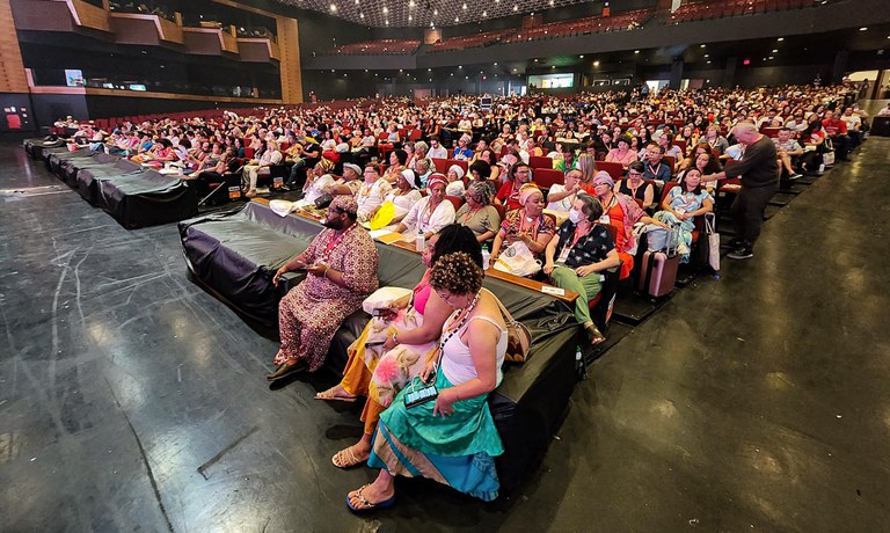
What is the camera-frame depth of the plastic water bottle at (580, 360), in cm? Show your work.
Opposite edges: (577, 345), (584, 379)
Actual size across the view ≈ 22.1 cm
Size in the image = √((584 − 577)² + (379 − 345)²) = 35 px
Focal length ≈ 410 px
Distance = focal length × actual size / size in the image = 410 × 22.1 / 35 = 258.9 cm
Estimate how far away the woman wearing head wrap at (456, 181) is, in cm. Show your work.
Opposite edges: (457, 164), (454, 197)
Actual size across the view ≈ 33.2 cm
Size in the image = √((457 − 454)² + (197 − 164)²) = 33 px
Distance = focal length × actual size / size in the image = 410 × 33.2 / 33 = 412.5 cm
